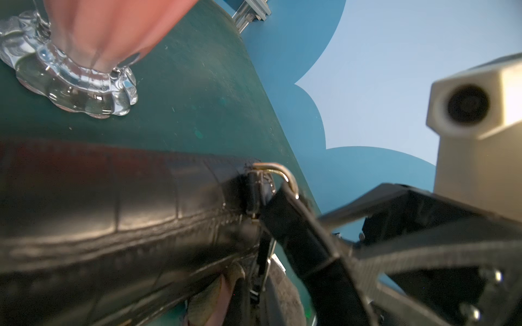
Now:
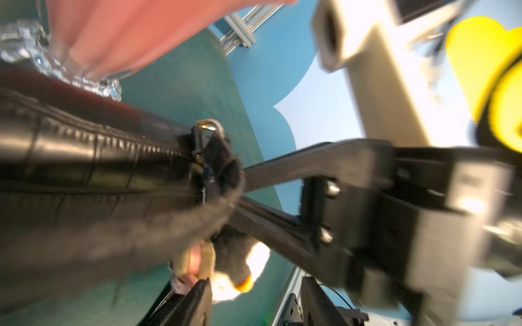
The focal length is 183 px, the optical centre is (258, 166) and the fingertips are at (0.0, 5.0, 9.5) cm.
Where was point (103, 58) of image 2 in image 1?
[107, 39]
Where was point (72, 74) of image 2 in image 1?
[80, 65]
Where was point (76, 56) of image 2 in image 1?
[79, 41]
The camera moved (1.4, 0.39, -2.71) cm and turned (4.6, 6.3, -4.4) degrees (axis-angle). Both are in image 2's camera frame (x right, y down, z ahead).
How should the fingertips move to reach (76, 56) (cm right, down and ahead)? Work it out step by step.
In image 1: (79, 41)
Lens distortion: small
Without the rotation = (79, 41) rotated by (-4.6, -6.3, 4.4) degrees = (58, 34)
Disparity in y = 34 - 56 = -22 px
Pixels from centre = 34 - 166 = -132 px
Depth = (focal length * move down - pixels from centre * move ahead) / disparity = (183 * 0.39 - (-132) * (-2.71)) / (-22) = (71.37 - 357.72) / (-22) = -286.35 / (-22) = 13.0 cm
Right of the camera ≈ -13.0 cm
Down from the camera ≈ -7.4 cm
Offset = (right, down, depth) - fingertips = (-13.0, -7.4, 13.0) - (0.0, 5.0, 9.5) = (-13.0, -12.4, 3.5) cm
Would closing now pinch that exact spot? no
